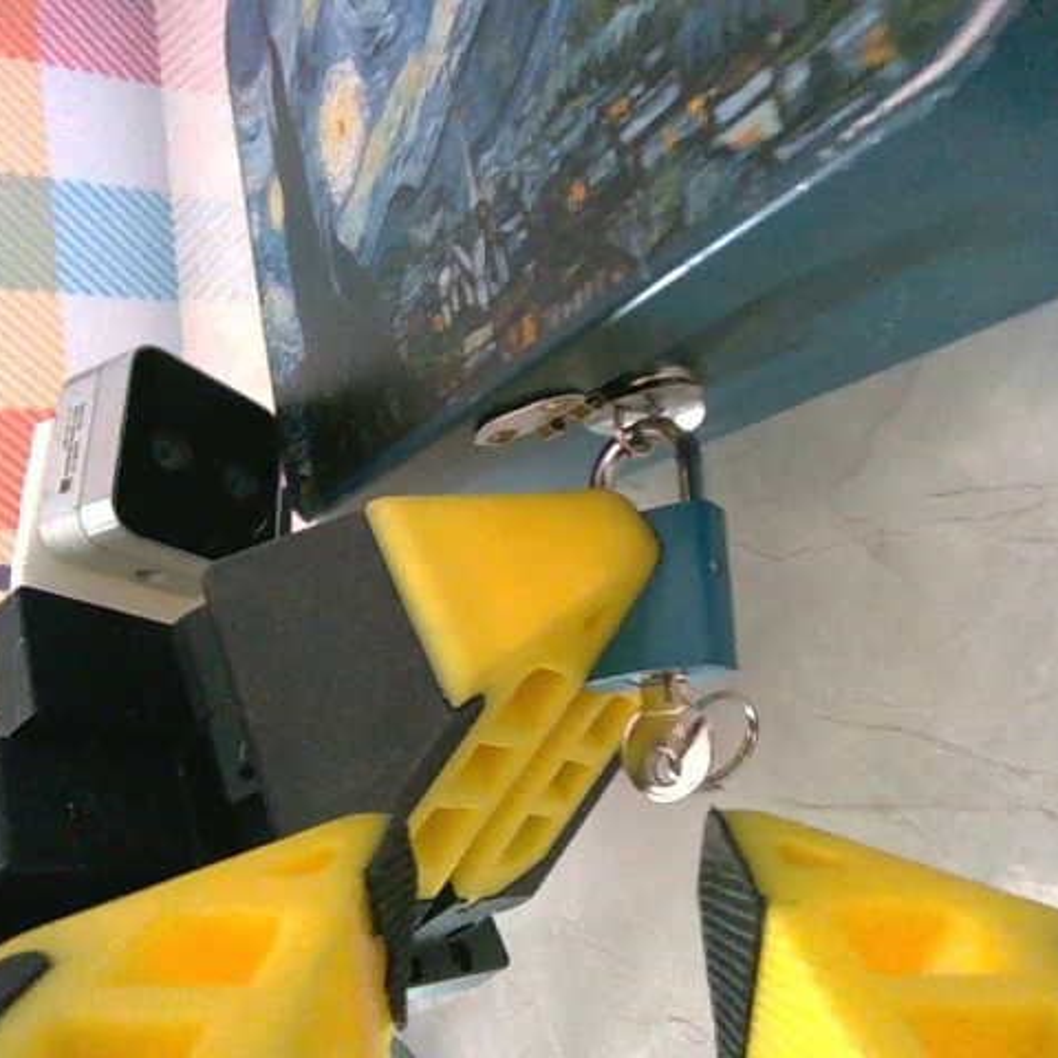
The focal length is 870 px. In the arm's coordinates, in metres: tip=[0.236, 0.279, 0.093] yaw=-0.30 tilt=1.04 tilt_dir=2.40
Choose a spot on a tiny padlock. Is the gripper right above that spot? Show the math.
Tiny padlock: pixel (677, 629)
Going straight down, the gripper lands at: (991, 724)
Error right in the image ~ -0.015 m
Error up in the image ~ 0.019 m
Image right, in the arm's axes = (cos(yaw), sin(yaw)) = (cos(-0.30), sin(-0.30)) = (0.955, -0.296)
Image up, in the arm's axes = (-sin(yaw), cos(yaw)) = (0.296, 0.955)
Move = error right * image right + error up * image up = -0.015 * (0.955, -0.296) + 0.019 * (0.296, 0.955) = (-0.009, 0.023) m
New position = tip + move = (0.236, 0.279) + (-0.009, 0.023) = (0.227, 0.302) m
Length of the move = sqrt((-0.009)**2 + 0.023**2) = 0.025 m
Lined up (within 0.02 m)? 0.025 >= 0.02, so no
